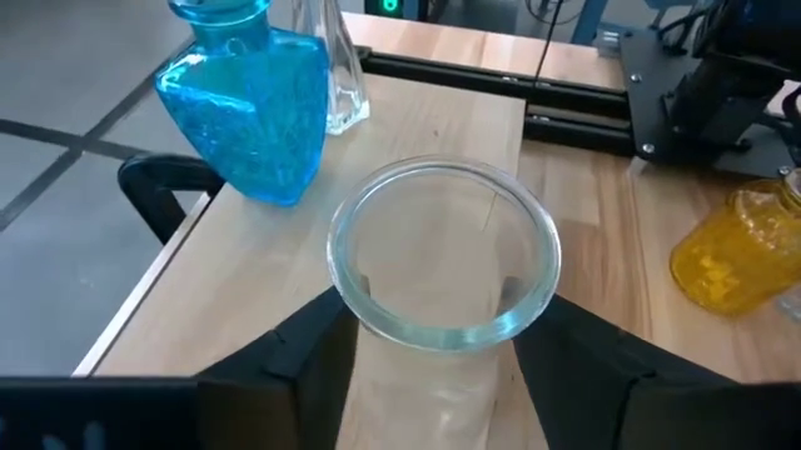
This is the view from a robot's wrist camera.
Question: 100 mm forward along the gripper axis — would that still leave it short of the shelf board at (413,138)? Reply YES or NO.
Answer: YES

